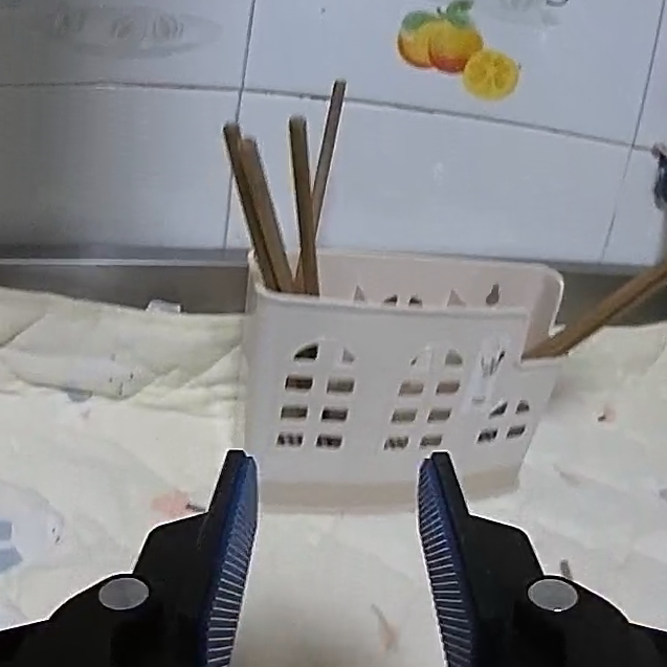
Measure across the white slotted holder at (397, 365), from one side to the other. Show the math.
Physical size ≈ 15.5 cm
Edges: (403, 256), (403, 507)
Size in the image = 507 − 256 = 251 px
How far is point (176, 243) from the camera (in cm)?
42.7
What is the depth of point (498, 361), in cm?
35.7
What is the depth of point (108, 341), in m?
0.38
